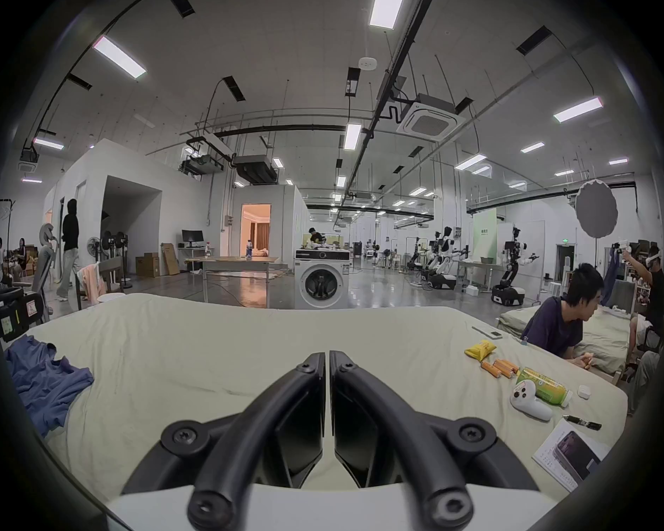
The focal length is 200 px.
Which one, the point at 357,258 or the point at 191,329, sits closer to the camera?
the point at 191,329

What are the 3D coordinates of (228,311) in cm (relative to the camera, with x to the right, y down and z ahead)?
(-47.5, 21.2, 82.4)

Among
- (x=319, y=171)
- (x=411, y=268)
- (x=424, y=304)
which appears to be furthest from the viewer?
(x=319, y=171)

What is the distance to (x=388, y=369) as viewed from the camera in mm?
471

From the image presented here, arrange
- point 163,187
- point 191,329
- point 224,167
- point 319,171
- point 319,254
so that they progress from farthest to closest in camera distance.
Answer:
point 319,171, point 224,167, point 163,187, point 319,254, point 191,329

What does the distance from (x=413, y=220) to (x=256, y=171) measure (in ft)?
21.126

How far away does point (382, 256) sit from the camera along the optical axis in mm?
7915

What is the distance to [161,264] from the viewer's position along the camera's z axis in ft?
13.418

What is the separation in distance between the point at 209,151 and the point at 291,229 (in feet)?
13.063

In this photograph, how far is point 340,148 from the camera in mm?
7607

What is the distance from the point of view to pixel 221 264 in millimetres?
1850

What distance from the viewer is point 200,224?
18.969 feet

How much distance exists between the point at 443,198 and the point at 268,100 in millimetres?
6584

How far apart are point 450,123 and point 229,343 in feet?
13.905

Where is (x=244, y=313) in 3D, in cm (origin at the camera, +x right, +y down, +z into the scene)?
(-39.7, 21.7, 83.8)

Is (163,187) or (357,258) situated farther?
(357,258)

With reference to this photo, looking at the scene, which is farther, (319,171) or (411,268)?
(319,171)

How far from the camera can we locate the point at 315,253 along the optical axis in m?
2.090

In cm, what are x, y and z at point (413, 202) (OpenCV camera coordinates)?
(370.5, -286.3, 836.5)

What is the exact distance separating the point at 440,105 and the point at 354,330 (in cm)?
379.5

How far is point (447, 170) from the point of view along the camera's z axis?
19.918ft

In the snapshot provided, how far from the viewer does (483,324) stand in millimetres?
743

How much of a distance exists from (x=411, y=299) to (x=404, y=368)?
10.988 feet
